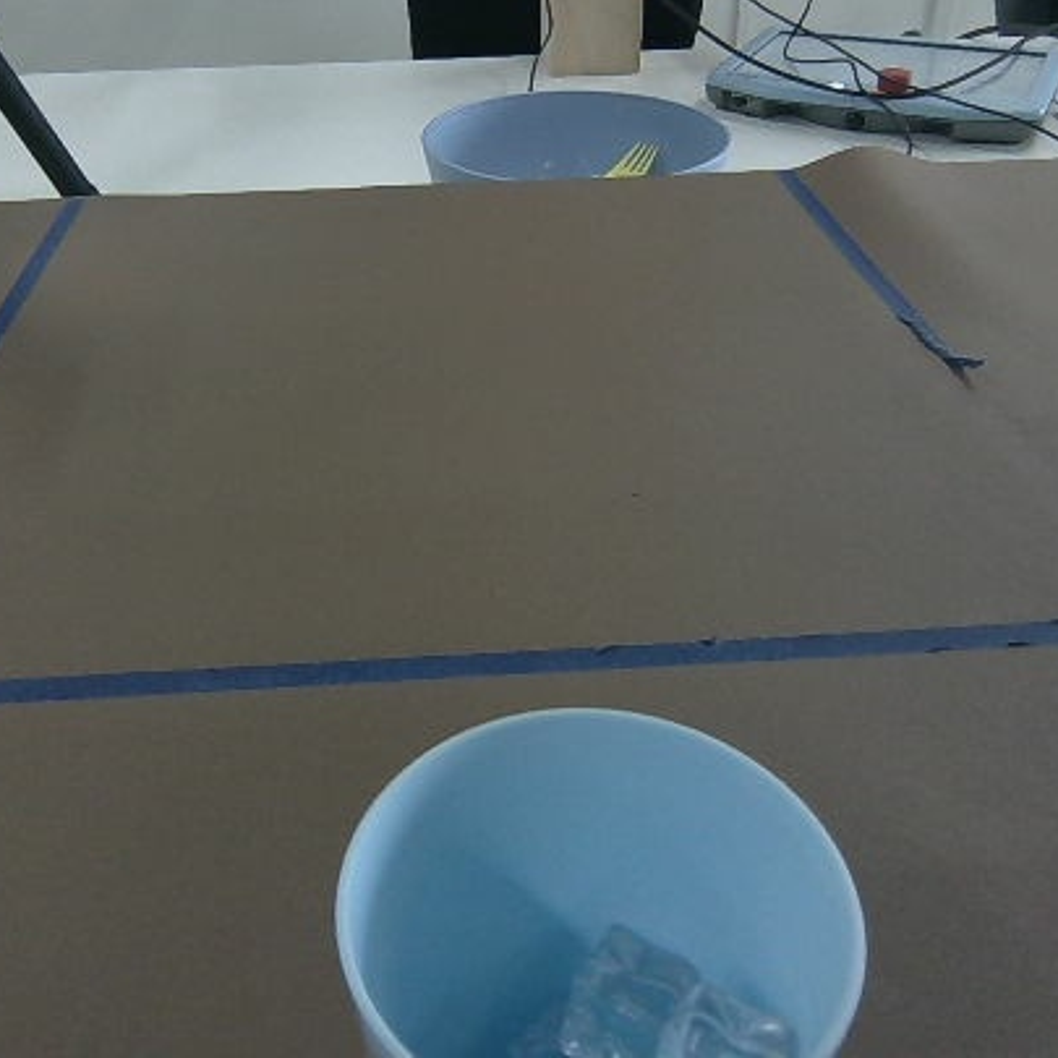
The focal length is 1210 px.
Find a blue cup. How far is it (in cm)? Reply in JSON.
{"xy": [544, 829], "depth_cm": 22.1}
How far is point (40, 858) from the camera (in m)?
0.292
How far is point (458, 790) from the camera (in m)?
0.211
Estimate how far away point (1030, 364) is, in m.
0.492
